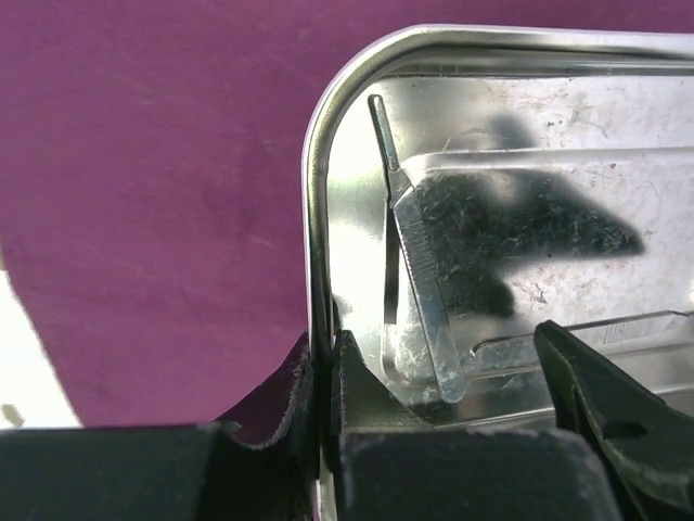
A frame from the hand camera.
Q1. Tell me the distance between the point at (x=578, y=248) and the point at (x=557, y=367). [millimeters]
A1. 53 mm

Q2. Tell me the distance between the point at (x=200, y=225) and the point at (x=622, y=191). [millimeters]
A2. 173 mm

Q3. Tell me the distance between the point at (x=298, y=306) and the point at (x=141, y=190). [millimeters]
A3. 90 mm

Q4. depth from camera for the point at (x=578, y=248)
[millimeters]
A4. 156 mm

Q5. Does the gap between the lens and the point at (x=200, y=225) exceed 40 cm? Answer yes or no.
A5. no

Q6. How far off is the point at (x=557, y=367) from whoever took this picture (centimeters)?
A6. 12.5 cm

